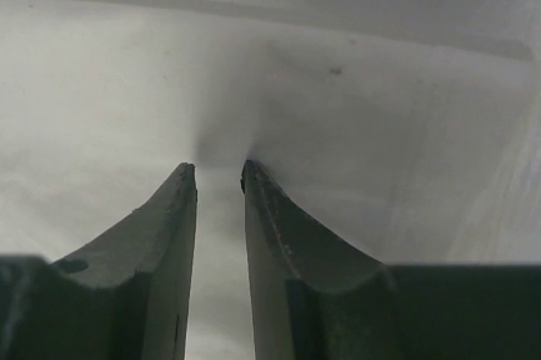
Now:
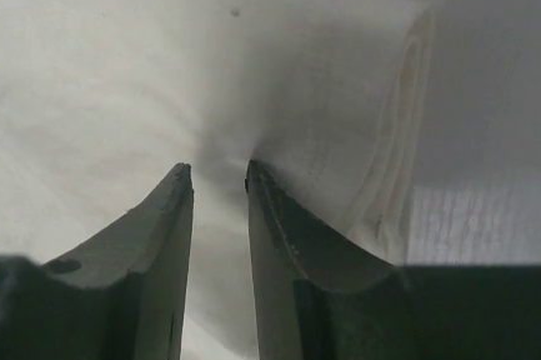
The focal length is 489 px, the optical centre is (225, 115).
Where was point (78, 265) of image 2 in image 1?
on the gripper
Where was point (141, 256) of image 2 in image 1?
on the gripper
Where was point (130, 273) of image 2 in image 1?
on the gripper
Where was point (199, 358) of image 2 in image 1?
out of view
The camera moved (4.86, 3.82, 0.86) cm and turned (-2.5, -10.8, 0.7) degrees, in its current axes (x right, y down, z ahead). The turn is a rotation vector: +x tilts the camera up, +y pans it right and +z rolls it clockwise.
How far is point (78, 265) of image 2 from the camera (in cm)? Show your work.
In image 1: it moves with the camera, so can't triangulate
Depth by eye ~ 7.2 cm
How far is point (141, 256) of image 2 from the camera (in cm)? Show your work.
In image 1: it moves with the camera, so can't triangulate
Depth by eye ~ 7.8 cm
